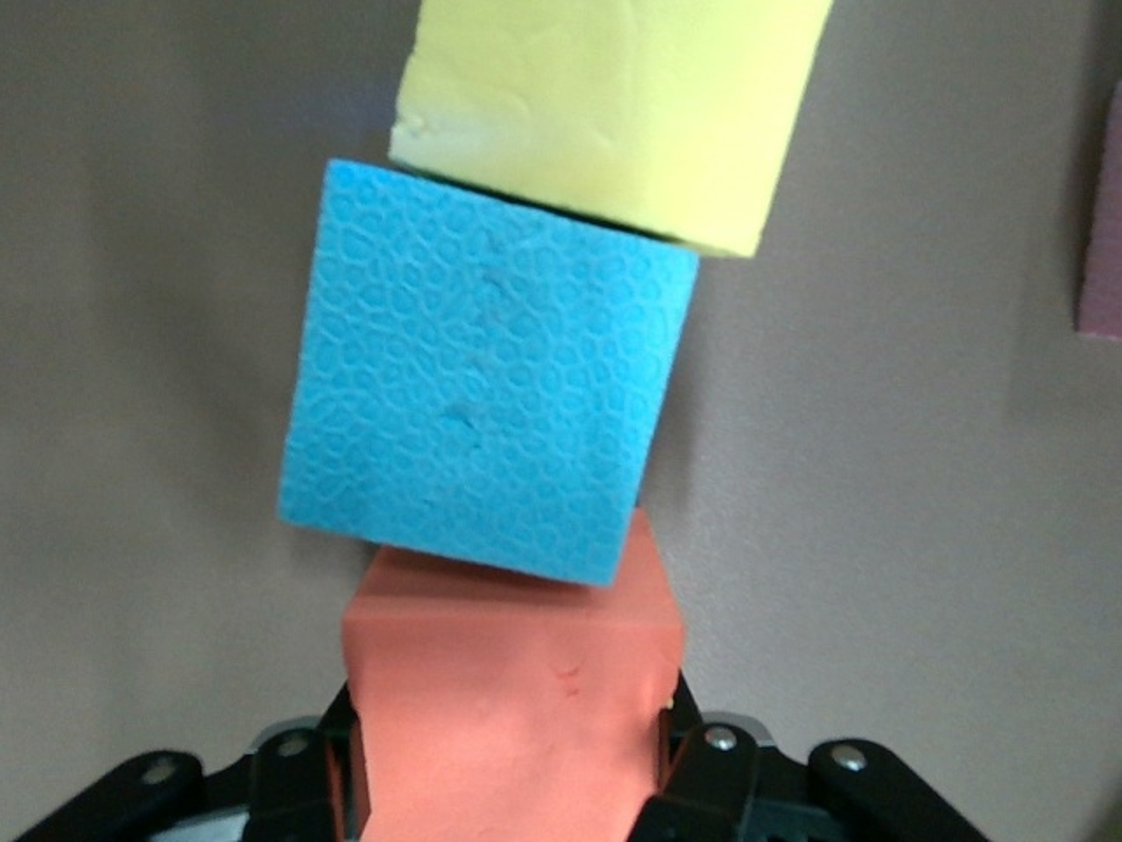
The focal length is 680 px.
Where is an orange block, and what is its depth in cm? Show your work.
Location: (512, 692)
Endpoints: (355, 705), (677, 671)
Size in the image = sqrt((677 - 355)^2 + (705 - 671)^2) = 324 px
Physical size: about 5.9 cm
Distance from the camera = focal length * physical size / size in the image = 680 * 5.9 / 324 = 12.4 cm
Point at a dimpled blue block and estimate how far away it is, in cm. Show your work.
Location: (493, 337)
Endpoints: (304, 338), (654, 422)
Size in the image = sqrt((654 - 304)^2 + (422 - 338)^2) = 360 px
Physical size: about 5.6 cm
Distance from the camera = focal length * physical size / size in the image = 680 * 5.6 / 360 = 10.6 cm
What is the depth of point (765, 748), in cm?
11.7
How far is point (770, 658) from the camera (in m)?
0.191
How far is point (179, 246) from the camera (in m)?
0.158
